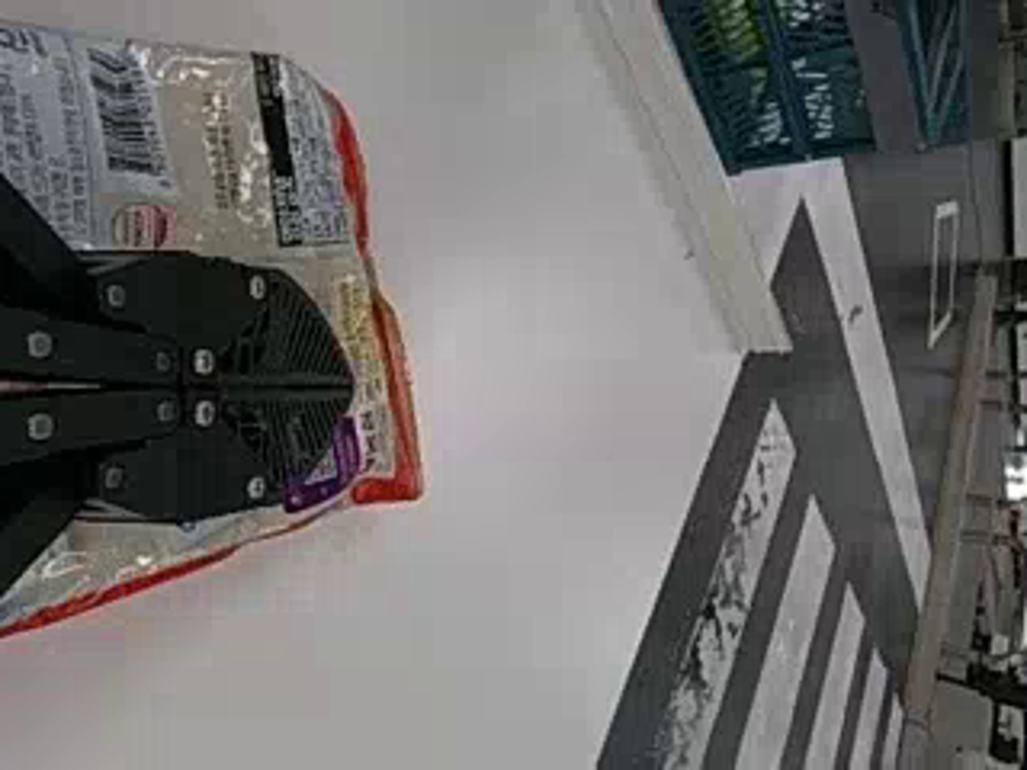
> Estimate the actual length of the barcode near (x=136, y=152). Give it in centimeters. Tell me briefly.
It's 3.2 centimetres long.
